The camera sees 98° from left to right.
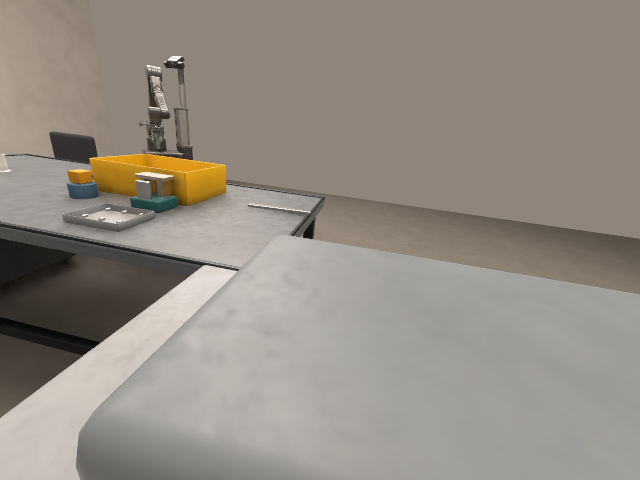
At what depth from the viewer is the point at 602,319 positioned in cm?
24.3

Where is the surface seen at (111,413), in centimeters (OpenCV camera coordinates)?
(-9.6, 8.0, 12.8)

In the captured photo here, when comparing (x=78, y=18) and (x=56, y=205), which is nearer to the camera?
(x=56, y=205)

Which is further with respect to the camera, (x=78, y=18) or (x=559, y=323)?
(x=78, y=18)

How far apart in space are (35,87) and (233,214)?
222.12 inches

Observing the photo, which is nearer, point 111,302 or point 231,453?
point 231,453

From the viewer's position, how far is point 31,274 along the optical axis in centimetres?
213.7

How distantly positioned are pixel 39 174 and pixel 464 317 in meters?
2.54

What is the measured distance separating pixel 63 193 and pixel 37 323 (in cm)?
84.6

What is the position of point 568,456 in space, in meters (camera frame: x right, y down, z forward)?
(0.115, 0.101, 0.129)

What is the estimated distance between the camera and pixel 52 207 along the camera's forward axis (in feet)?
4.19

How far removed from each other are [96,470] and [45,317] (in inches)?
91.13

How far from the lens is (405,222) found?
4478 millimetres

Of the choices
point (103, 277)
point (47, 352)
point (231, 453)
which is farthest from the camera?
point (103, 277)

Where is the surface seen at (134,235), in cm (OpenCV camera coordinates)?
(-72.4, -1.8, 108.7)

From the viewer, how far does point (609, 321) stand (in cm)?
24.1

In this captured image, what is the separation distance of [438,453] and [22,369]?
6.767 feet

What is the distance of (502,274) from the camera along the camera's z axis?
12.14 inches

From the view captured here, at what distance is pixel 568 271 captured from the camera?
327.4cm

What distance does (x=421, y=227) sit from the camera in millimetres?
4313

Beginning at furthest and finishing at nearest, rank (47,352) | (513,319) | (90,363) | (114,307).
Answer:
1. (114,307)
2. (47,352)
3. (90,363)
4. (513,319)

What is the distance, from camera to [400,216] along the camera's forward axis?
4786 millimetres

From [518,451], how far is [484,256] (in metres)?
3.85
